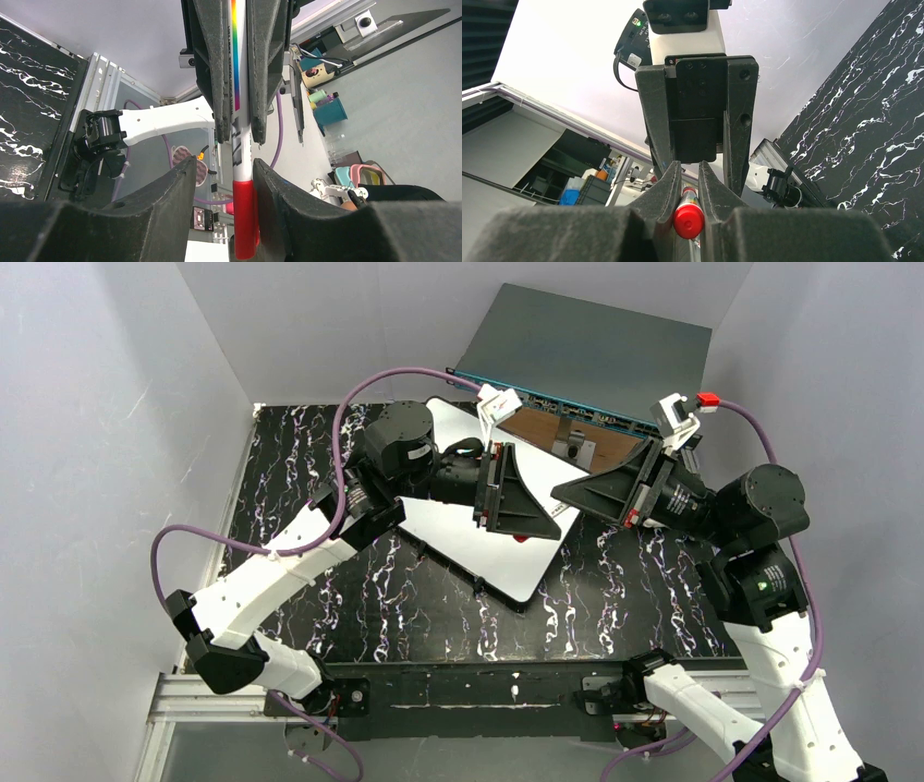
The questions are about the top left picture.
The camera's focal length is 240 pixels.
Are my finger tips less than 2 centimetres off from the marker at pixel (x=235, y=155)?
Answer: no
